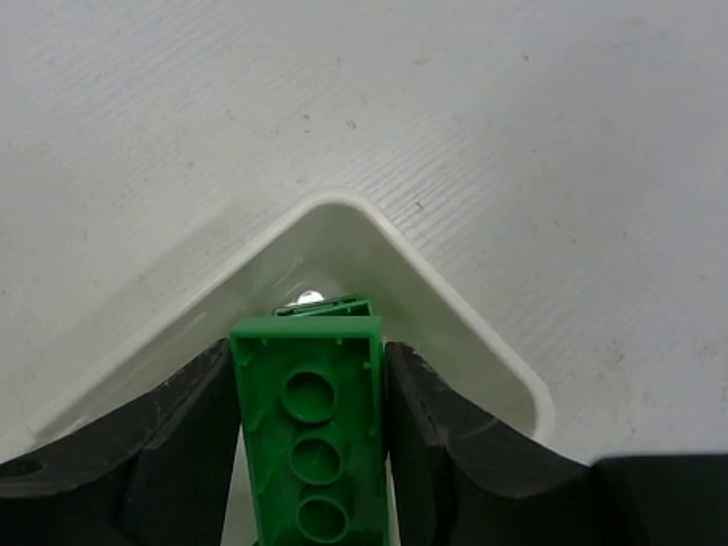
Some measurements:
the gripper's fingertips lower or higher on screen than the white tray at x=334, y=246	lower
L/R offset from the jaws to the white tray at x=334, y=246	right 2 mm
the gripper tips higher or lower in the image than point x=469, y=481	higher
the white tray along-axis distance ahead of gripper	55 mm
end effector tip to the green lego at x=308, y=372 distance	15 mm
